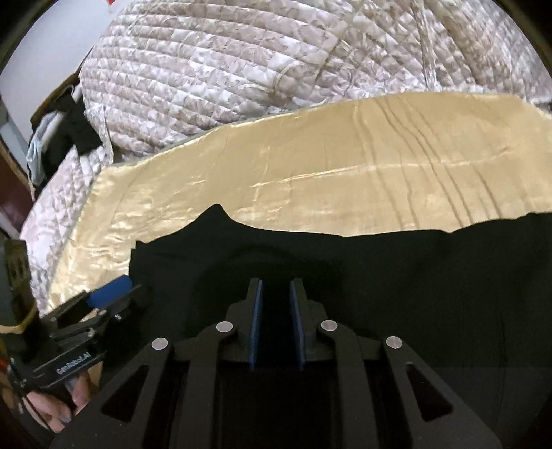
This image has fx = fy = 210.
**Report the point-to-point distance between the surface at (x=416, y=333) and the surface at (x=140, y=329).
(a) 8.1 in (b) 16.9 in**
(a)

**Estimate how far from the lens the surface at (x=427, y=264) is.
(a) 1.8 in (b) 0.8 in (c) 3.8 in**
(c)

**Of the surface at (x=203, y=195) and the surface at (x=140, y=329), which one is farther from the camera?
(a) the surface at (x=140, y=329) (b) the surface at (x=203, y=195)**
(b)

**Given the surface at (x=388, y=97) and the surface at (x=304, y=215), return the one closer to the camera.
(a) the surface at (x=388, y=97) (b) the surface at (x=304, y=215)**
(b)

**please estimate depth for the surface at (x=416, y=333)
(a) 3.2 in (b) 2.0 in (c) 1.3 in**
(a)

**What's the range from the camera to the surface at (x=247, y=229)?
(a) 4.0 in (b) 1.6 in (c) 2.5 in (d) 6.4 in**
(d)

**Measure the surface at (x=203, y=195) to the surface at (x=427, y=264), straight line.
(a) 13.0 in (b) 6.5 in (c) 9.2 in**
(c)

